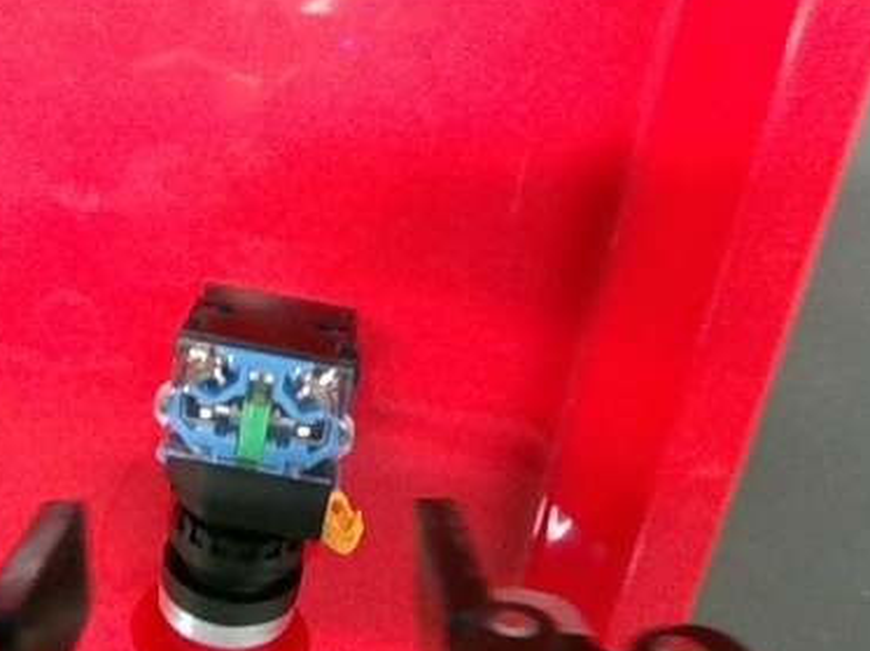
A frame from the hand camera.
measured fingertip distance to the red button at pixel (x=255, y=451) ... 3 centimeters
